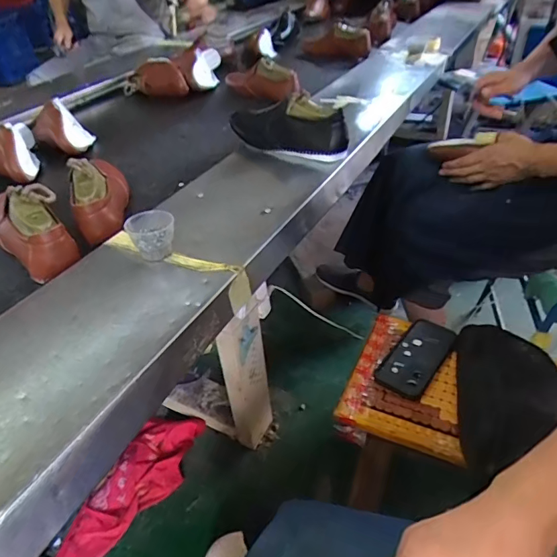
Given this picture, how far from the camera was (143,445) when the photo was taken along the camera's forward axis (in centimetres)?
114.0

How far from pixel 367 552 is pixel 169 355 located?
31.9 centimetres

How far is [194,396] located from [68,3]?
161.1 centimetres

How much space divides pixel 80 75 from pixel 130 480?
1.441 metres

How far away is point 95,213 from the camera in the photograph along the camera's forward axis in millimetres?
701

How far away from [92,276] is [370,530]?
466 mm

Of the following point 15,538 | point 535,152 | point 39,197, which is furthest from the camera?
point 535,152

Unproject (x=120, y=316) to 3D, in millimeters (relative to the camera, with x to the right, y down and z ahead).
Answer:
(-186, 45, 529)

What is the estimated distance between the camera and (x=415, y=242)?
3.166ft

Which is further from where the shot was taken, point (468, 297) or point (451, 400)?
point (468, 297)

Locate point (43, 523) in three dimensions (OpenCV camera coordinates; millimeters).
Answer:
(-196, 205, 376)

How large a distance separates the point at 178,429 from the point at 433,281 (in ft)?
2.413

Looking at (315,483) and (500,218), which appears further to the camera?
(315,483)

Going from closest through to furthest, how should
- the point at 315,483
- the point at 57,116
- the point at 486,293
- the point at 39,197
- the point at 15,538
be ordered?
the point at 15,538, the point at 39,197, the point at 57,116, the point at 315,483, the point at 486,293

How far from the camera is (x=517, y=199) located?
89.4 centimetres

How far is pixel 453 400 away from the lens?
0.688 meters

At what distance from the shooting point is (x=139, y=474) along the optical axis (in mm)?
1094

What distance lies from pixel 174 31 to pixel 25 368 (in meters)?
1.932

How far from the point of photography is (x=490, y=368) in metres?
0.645

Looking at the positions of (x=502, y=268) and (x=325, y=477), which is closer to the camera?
(x=502, y=268)

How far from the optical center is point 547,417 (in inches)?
23.19

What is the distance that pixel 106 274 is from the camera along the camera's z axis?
0.593 m

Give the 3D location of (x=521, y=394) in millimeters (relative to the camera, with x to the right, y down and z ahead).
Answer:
(331, 158, 614)
